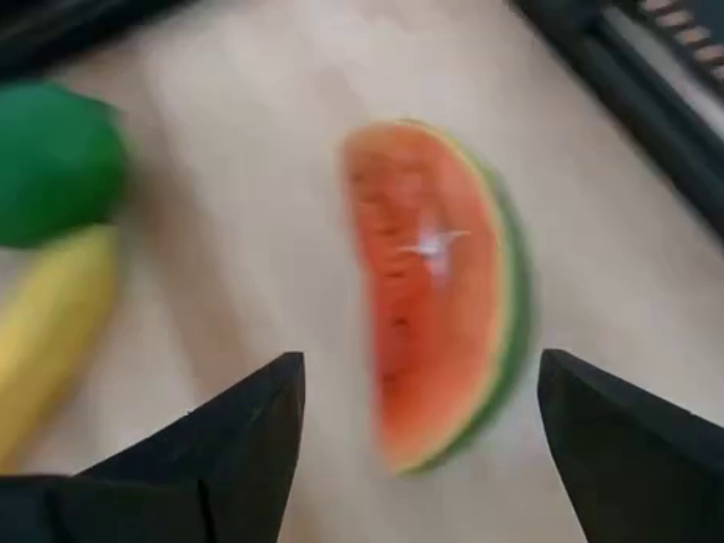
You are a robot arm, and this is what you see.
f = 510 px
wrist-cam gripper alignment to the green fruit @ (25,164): left: 6 inches, up: 1 inch
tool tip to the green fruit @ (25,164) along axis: 5 inches
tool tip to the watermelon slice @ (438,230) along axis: 4 inches
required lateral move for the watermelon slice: right
